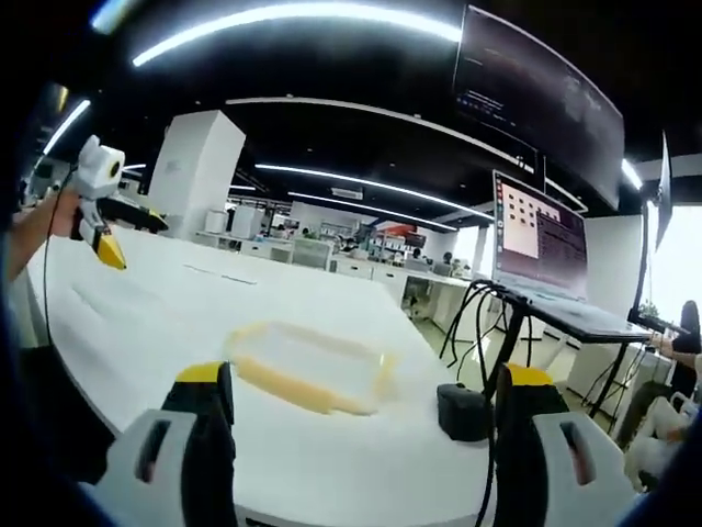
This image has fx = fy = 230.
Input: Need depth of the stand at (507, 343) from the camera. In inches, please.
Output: Approximately 19.2 inches.
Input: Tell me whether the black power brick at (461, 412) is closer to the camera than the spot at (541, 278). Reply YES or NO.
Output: YES.
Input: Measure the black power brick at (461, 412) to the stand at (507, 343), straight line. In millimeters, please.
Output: I get 405 millimeters.
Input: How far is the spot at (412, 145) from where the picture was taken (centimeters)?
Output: It's 333.7 centimeters away.
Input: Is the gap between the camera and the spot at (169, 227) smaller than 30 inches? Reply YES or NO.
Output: NO.
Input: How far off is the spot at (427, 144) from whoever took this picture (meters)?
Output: I'd estimate 3.188 meters.
